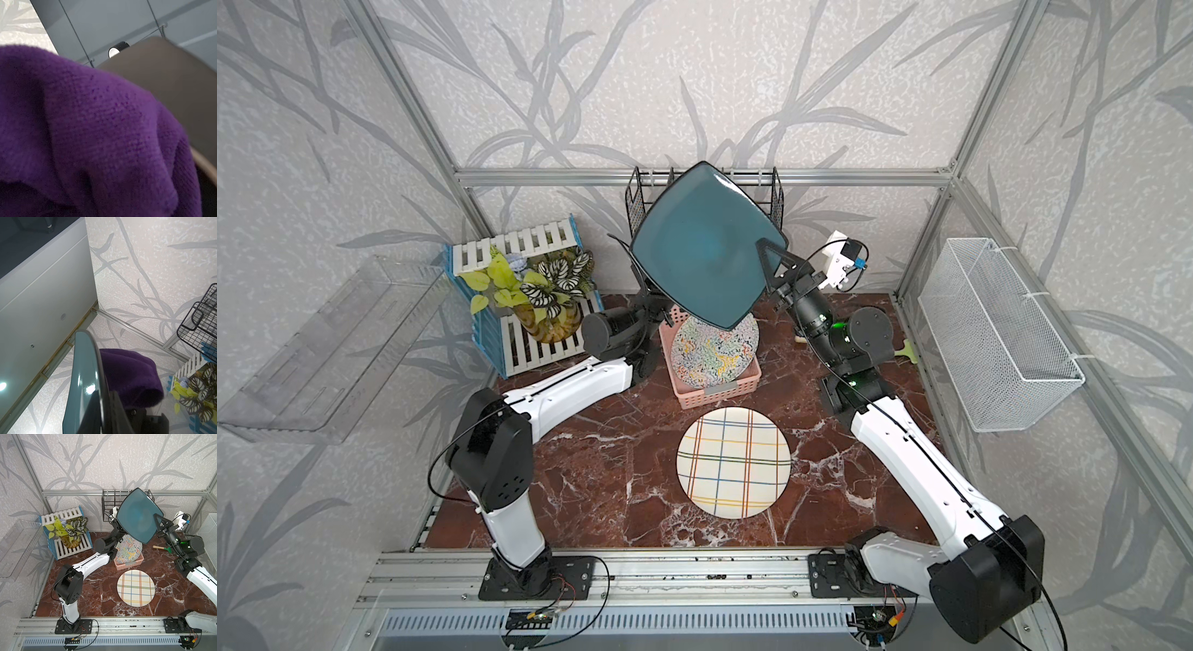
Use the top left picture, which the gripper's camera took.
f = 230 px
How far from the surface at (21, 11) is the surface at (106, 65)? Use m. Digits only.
0.665
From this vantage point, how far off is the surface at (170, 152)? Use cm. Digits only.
7.6
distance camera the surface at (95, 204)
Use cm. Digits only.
7.4
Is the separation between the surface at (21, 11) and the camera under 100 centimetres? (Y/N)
Y
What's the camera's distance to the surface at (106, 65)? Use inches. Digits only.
5.8
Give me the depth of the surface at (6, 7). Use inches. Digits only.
26.6
